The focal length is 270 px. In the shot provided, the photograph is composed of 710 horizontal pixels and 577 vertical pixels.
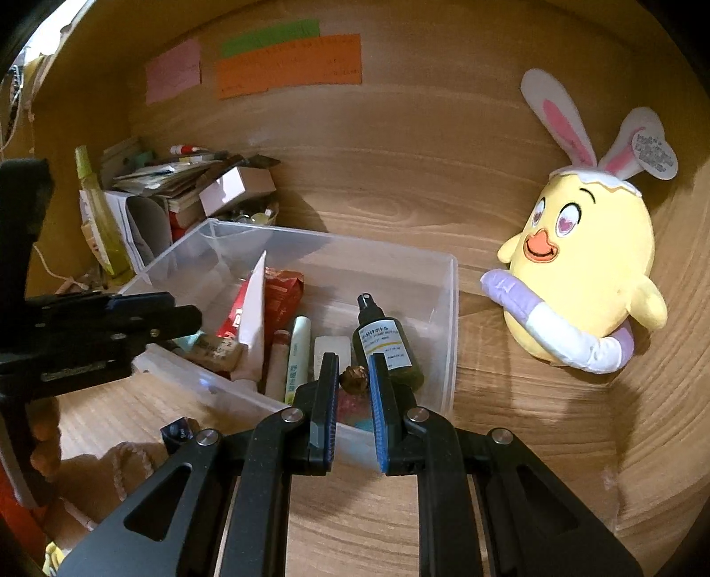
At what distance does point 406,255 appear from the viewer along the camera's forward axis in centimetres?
22.4

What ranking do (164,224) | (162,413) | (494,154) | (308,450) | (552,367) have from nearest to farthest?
1. (308,450)
2. (162,413)
3. (552,367)
4. (494,154)
5. (164,224)

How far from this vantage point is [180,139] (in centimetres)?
32.8

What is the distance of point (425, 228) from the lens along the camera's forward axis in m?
0.316

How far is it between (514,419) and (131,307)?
268 millimetres

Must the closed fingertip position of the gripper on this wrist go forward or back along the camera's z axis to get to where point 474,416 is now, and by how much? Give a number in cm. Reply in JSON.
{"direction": "forward", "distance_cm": 5.2}

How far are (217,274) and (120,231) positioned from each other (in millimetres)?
171

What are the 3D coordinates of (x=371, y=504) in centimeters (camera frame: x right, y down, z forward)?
(1.4, 13.1, 13.6)

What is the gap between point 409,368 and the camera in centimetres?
17.0

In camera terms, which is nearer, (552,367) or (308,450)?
(308,450)

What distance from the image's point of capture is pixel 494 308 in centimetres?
27.0

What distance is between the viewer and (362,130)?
0.875ft

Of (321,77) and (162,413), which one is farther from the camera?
(321,77)

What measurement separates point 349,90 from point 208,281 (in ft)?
0.863

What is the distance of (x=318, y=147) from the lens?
0.293m

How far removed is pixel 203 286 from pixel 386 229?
8.95 inches

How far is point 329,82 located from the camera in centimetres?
23.7

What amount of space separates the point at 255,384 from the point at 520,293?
204 millimetres

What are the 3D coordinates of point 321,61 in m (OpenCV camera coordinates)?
(-0.031, -0.260, 0.222)

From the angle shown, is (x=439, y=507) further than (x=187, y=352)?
No

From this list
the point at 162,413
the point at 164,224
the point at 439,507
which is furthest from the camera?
the point at 164,224

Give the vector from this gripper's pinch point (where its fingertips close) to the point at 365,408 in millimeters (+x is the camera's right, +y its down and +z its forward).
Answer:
(9, 32, 28)

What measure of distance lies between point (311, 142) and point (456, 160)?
0.169m

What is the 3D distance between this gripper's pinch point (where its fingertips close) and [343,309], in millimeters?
144

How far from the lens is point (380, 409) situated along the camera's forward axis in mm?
83

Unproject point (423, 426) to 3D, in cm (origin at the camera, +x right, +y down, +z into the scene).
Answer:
(2.2, 3.9, 7.3)

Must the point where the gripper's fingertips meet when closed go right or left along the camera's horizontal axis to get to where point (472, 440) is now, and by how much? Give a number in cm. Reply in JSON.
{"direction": "right", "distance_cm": 3.6}
